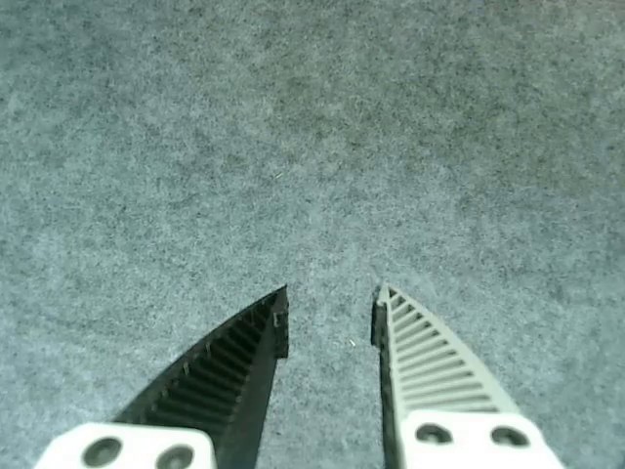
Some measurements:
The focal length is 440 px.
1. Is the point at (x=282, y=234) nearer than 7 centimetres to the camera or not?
no
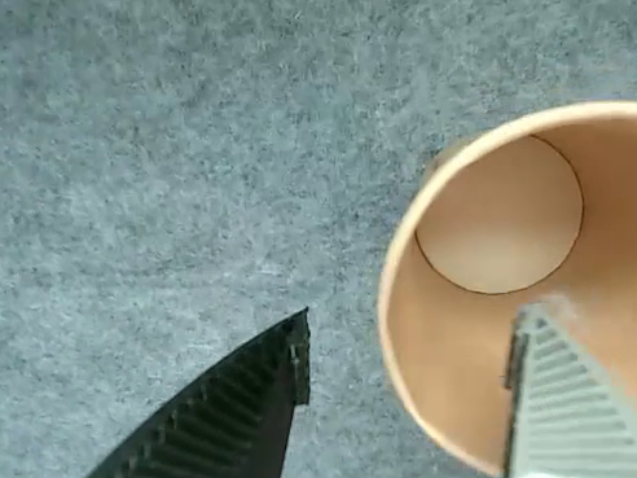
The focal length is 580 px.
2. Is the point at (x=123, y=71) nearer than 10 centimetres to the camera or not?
no
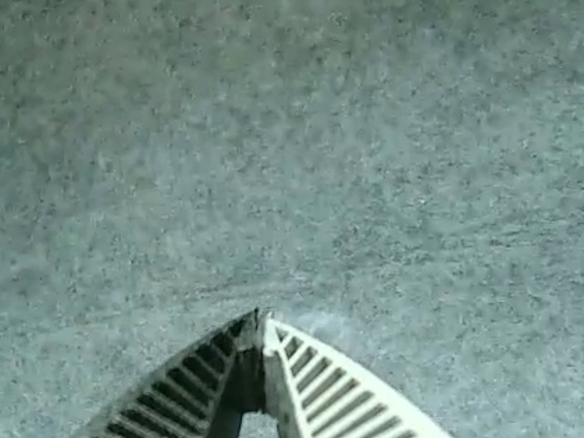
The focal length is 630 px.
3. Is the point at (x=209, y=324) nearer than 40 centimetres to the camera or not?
yes
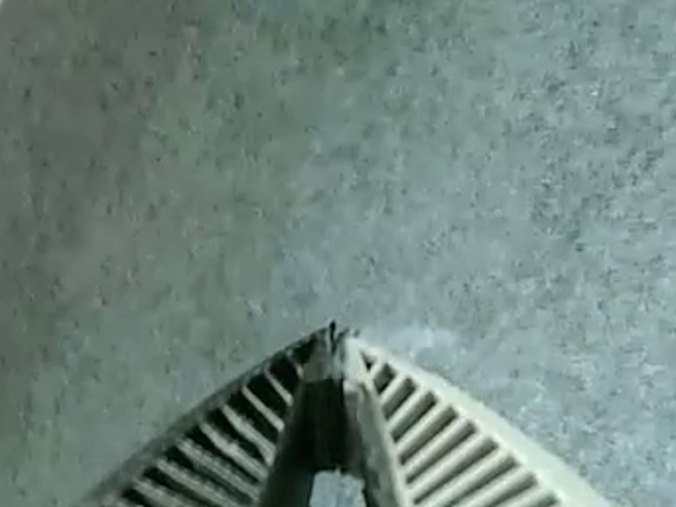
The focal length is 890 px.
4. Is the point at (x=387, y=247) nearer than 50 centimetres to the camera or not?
yes
